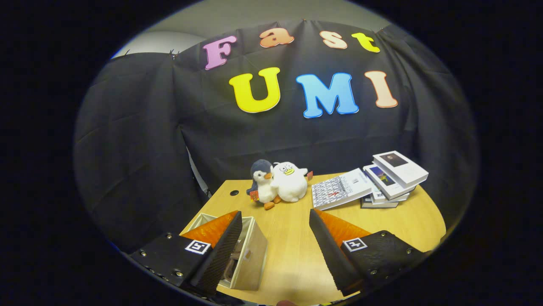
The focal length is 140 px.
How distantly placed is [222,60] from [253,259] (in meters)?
1.223

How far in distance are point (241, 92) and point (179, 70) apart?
67.1 cm

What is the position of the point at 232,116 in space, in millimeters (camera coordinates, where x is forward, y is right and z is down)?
(839, -276, -314)

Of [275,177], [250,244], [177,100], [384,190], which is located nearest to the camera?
[250,244]

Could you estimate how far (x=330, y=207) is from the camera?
0.475m

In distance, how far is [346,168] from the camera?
2.742 feet

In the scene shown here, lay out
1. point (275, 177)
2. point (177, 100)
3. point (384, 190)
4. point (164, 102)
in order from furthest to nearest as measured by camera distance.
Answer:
1. point (177, 100)
2. point (164, 102)
3. point (275, 177)
4. point (384, 190)

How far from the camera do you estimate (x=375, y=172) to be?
0.482 m

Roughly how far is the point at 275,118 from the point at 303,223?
0.657 metres

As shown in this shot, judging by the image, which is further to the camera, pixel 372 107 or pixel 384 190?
pixel 372 107

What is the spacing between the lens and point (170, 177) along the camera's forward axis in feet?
2.688

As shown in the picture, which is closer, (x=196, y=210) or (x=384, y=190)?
(x=384, y=190)

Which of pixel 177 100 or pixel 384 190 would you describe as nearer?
pixel 384 190

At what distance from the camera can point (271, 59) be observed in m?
0.659

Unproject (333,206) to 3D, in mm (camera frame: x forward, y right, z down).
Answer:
(471, 224, 212)

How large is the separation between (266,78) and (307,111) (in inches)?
13.65

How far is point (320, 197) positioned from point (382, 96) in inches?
31.71

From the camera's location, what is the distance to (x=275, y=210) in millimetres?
553

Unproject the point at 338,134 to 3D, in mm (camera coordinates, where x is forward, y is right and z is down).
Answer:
(766, 380, -168)

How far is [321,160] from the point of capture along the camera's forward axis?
845 millimetres

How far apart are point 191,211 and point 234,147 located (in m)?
0.759

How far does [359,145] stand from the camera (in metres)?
0.760

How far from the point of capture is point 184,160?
3.142 feet
